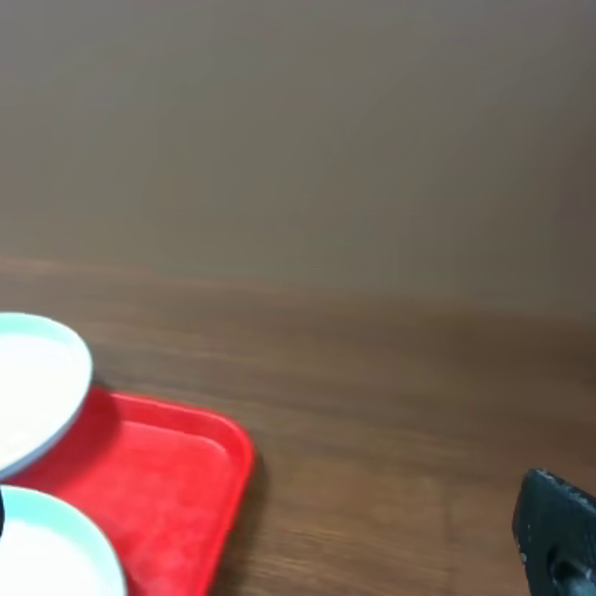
fingertip plane to the tray near (181, 456) ... 21.2 cm
sideways move to the tray near (181, 456) ... Left by 5.3 cm
